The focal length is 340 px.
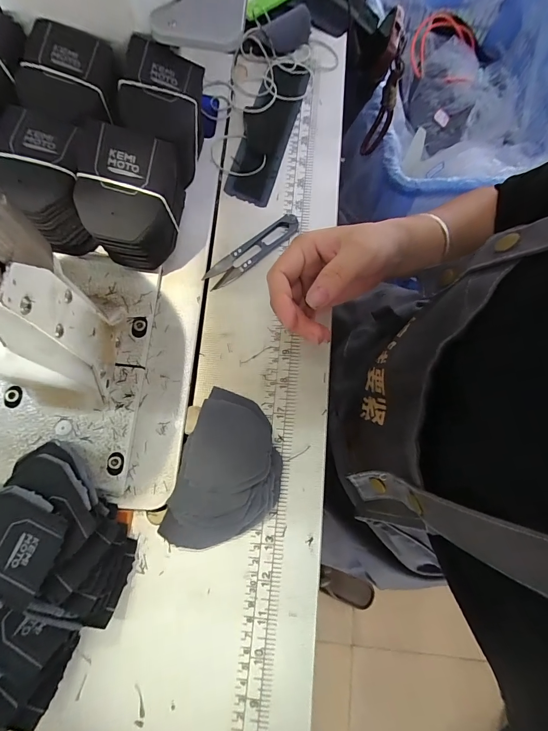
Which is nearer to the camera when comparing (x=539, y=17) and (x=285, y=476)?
(x=285, y=476)

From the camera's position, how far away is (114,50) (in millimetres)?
273

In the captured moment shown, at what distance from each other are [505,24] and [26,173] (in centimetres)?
104.0

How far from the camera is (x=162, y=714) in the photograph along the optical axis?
0.245 m

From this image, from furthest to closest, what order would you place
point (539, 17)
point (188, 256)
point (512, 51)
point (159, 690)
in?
point (512, 51) > point (539, 17) > point (188, 256) > point (159, 690)

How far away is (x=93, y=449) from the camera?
0.879ft

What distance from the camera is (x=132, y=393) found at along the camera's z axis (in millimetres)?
281

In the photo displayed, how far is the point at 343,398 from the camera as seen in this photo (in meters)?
0.413

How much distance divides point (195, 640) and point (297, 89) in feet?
1.688

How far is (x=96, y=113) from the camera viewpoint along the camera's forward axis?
0.937ft

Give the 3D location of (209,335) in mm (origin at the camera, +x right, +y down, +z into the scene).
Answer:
(-58, -27, 310)

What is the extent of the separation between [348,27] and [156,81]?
0.812 feet

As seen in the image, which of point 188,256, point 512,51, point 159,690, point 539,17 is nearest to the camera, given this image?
point 159,690

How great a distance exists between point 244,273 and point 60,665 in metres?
0.325

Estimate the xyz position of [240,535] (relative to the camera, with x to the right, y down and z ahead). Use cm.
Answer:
(-2.6, 13.4, 27.2)

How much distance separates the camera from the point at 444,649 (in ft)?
2.868

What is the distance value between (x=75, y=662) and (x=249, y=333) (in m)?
0.281

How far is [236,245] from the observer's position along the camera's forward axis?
0.327m

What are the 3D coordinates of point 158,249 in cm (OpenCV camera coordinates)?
(-9.3, -9.3, 27.7)

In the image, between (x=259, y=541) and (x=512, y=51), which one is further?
(x=512, y=51)

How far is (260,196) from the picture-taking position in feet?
1.115

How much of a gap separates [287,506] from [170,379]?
144 mm

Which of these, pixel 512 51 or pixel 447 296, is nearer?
pixel 447 296
